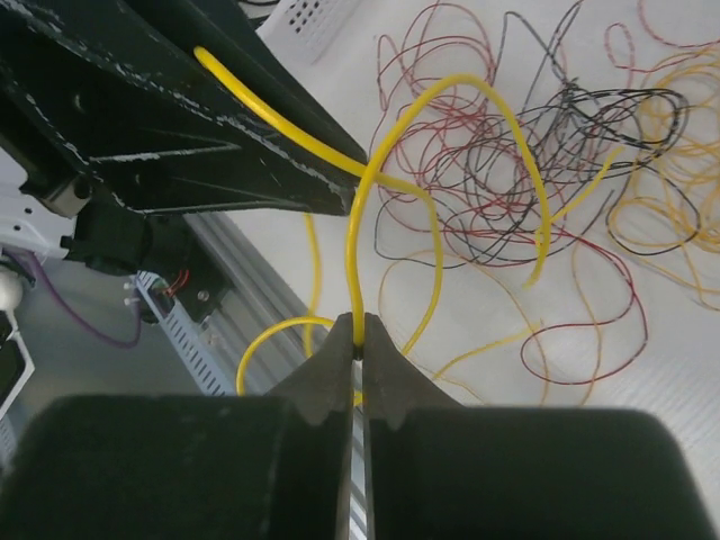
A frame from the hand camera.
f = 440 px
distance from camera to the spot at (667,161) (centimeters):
35
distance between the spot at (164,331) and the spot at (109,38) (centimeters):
51
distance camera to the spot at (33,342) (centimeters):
68
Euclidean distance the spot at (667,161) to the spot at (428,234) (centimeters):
21
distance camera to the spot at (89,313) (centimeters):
63
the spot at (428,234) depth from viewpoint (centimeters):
43
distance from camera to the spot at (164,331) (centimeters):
56
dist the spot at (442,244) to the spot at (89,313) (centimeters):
53
